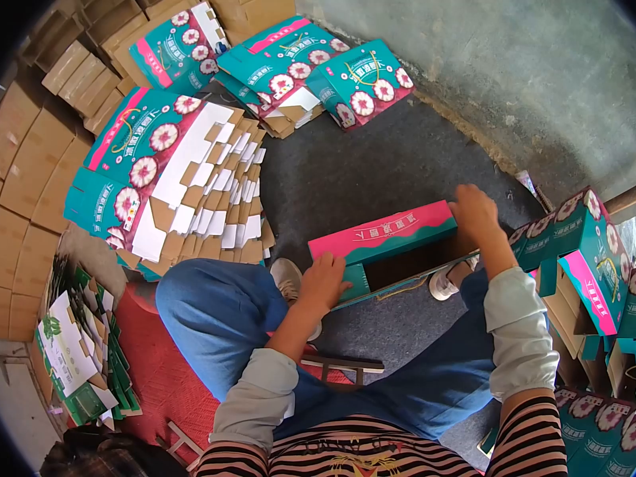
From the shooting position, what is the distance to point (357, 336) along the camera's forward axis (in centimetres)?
67.5

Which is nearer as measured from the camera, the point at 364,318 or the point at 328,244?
the point at 328,244

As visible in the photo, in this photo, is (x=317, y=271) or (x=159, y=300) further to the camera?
(x=317, y=271)

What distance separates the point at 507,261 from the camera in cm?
27.1

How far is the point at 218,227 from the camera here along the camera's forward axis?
61.2 cm

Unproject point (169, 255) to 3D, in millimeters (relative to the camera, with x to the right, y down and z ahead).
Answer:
(-376, 38, 535)

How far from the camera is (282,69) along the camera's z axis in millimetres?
760

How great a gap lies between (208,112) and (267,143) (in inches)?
11.85

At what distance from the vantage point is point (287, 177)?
2.719 ft

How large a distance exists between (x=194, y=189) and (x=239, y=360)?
44.4 centimetres

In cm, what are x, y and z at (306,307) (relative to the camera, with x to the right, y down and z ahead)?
(-1.8, 11.0, 38.0)

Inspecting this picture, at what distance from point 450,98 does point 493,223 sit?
79.5 centimetres

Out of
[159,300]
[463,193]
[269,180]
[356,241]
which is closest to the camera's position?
[159,300]

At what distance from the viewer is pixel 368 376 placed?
638mm

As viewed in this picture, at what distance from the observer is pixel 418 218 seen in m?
0.50

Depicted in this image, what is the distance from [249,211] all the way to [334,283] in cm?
39.9

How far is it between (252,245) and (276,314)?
0.26 m

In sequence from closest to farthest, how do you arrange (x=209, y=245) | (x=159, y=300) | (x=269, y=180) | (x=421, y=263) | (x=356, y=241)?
(x=159, y=300) → (x=356, y=241) → (x=209, y=245) → (x=421, y=263) → (x=269, y=180)

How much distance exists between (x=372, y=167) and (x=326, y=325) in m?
0.55

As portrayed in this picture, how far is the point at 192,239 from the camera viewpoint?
58.0 centimetres

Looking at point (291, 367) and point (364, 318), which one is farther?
point (364, 318)

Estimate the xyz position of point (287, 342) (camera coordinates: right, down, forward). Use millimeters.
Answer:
(-48, 155, 341)

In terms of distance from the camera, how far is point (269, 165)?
850 millimetres
